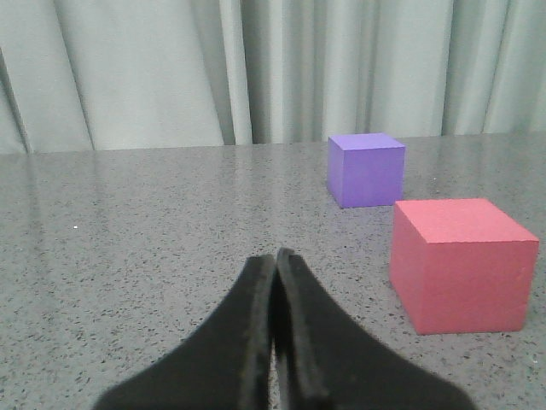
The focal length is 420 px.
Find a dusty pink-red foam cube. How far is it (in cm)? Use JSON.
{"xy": [463, 260], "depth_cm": 22.4}
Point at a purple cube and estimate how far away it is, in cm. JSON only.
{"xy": [364, 161], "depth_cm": 39.8}
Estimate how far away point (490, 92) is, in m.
0.669
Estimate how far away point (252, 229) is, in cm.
37.4
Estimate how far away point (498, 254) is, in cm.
22.3
